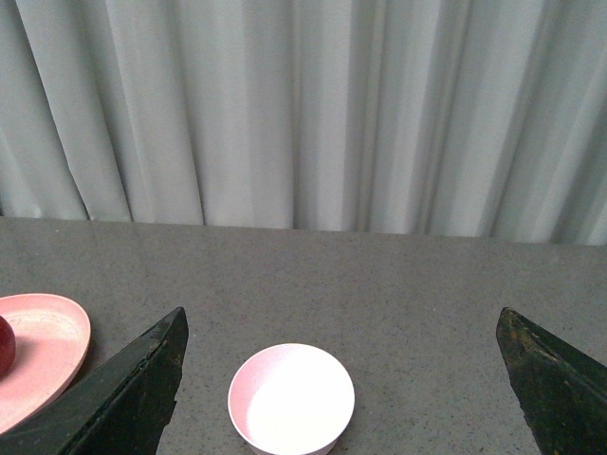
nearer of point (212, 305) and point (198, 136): point (212, 305)
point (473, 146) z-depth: 65.3 cm
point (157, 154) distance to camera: 65.3 cm
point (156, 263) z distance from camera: 62.5 cm
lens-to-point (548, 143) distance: 63.2 cm
